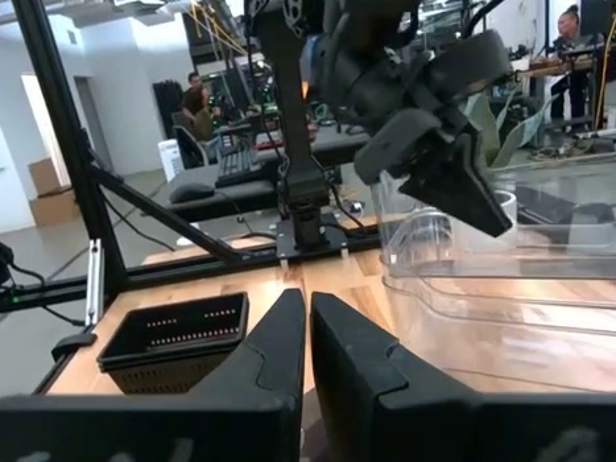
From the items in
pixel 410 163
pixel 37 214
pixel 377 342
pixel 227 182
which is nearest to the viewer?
pixel 377 342

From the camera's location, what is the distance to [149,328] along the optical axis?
0.53 metres

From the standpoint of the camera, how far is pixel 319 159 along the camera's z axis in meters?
1.08

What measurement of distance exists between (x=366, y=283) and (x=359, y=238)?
15.5 centimetres

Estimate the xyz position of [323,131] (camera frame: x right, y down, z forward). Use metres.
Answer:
(0.044, -0.301, 1.305)

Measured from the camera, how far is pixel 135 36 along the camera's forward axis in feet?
15.71

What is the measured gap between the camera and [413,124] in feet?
0.89

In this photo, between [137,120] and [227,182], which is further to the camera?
[137,120]

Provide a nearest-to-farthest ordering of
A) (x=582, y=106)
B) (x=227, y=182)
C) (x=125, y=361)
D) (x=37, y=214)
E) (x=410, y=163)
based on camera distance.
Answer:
1. (x=410, y=163)
2. (x=125, y=361)
3. (x=227, y=182)
4. (x=582, y=106)
5. (x=37, y=214)

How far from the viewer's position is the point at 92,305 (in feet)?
2.23

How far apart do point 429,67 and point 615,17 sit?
14.243 ft

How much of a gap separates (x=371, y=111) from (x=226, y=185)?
0.86 meters

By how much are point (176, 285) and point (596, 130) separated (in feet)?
13.99

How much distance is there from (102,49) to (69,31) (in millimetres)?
406

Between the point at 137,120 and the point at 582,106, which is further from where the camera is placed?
the point at 137,120

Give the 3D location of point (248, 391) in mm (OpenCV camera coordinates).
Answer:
(-8, 22, 58)

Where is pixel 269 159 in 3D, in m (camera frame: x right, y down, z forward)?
(-0.098, -0.180, 1.072)

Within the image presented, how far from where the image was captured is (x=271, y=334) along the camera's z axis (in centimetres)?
7.8

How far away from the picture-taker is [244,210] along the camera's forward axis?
1078 millimetres

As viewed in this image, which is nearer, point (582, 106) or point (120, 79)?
point (582, 106)

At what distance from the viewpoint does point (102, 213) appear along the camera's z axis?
0.72 metres

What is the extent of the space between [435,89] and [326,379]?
293mm

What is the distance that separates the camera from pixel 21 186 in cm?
474.8
